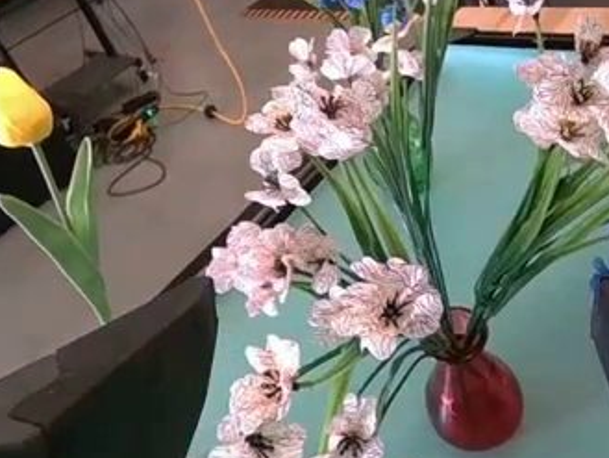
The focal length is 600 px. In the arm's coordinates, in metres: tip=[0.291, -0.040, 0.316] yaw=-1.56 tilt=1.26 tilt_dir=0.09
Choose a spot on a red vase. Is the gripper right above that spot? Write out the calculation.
Red vase: at (471, 397)
Spot straight below the gripper: below the image
Error right in the image ≈ 0.007 m
Error up in the image ≈ 0.158 m
Image right, in the arm's axes = (cos(yaw), sin(yaw)) = (cos(-1.56), sin(-1.56)) = (0.011, -1.000)
Image up, in the arm's axes = (-sin(yaw), cos(yaw)) = (1.000, 0.011)
Move = error right · image right + error up · image up = 0.007 · (0.011, -1.000) + 0.158 · (1.000, 0.011) = (0.158, -0.005) m
Goal = tip + move = (0.291, -0.040) + (0.158, -0.005) = (0.449, -0.045) m
Distance to move = √(0.158² + (-0.005)²) = 0.158 m
Lined up (within 0.02 m)? 0.158 ≥ 0.02, so no
